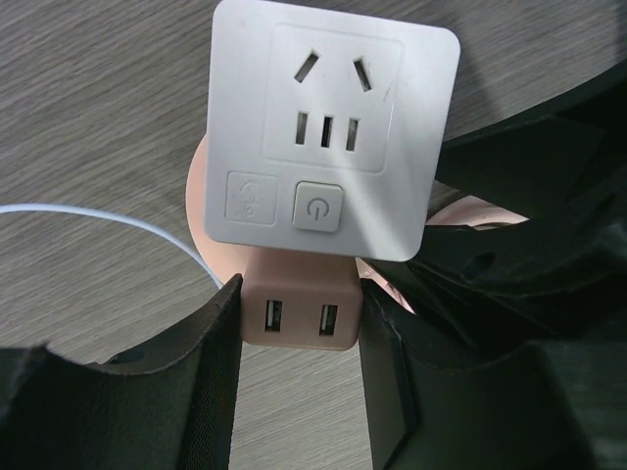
| farther object (the white cube plug at [328, 137] | the surface at [164, 454]) | The white cube plug at [328, 137]. |
| viewer distance to the surface at [536, 298] | 74 mm. |
| farther from camera (the surface at [367, 69] vs the surface at [111, 145]) | The surface at [111, 145]. |
| depth offset the surface at [152, 109] relative to the surface at [241, 170] | 76 mm. |
| the surface at [103, 82] depth | 168 mm. |
| estimated 3D distance, the white cube plug at [328, 137] to the surface at [111, 145] | 128 mm. |
